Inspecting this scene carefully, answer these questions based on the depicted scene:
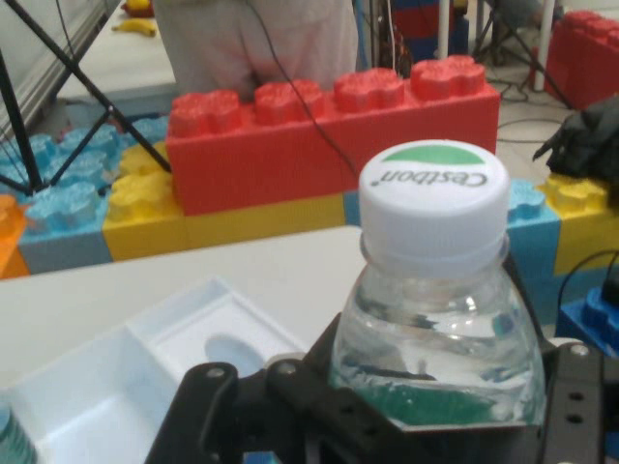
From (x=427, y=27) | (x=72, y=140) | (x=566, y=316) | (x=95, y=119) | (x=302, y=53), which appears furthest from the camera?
(x=427, y=27)

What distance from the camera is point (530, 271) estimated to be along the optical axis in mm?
1289

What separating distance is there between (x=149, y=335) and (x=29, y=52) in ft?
5.34

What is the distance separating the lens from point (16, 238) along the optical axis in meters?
1.08

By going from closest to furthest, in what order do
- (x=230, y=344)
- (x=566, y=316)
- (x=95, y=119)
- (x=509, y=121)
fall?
(x=230, y=344) → (x=566, y=316) → (x=95, y=119) → (x=509, y=121)

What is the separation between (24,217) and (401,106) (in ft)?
2.34

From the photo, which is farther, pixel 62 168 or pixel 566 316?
pixel 62 168

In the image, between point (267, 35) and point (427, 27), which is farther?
point (427, 27)

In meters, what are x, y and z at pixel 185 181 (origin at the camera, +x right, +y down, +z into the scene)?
(-0.224, -0.089, 1.044)

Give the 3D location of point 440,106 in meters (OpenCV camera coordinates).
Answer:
(0.232, -0.224, 1.053)

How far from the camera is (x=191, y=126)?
1015mm

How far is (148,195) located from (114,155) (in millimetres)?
289

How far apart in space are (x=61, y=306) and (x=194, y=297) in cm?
22.2

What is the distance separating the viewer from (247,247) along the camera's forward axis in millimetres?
813

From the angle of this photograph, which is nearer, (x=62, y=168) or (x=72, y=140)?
(x=62, y=168)

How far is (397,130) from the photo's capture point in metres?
1.06

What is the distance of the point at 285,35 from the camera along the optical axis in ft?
3.51

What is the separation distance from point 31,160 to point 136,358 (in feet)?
2.25

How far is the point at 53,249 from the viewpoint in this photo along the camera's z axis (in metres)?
1.07

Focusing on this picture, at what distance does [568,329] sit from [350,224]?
42.7 centimetres

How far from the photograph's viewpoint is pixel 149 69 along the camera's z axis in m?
1.58

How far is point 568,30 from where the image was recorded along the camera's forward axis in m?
2.45

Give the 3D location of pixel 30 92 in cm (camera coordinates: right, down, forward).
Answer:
(-81.3, -40.4, 171.3)
